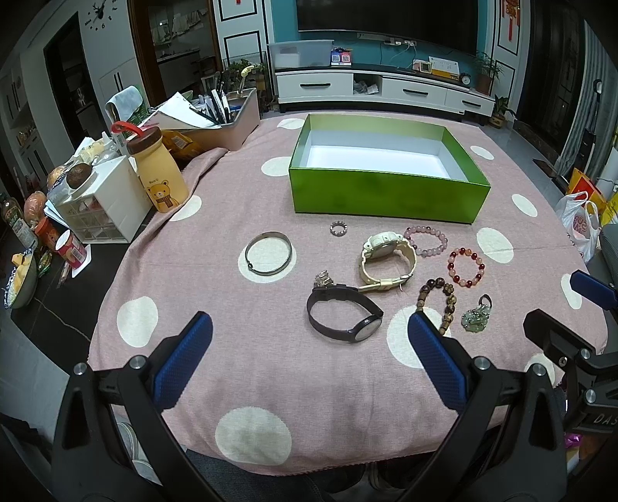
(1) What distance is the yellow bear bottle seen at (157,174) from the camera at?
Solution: 12.1 in or so.
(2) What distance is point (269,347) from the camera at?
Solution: 8.5 in or so.
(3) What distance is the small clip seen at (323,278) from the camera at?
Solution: 9.7 in or so.
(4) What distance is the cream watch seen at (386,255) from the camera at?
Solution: 10.9 in or so.
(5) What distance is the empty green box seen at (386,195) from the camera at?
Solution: 11.4 in or so.
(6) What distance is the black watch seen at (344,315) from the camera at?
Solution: 9.2 in or so.
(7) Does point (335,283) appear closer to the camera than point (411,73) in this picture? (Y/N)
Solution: Y
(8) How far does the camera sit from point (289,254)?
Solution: Close to 11.2 in.
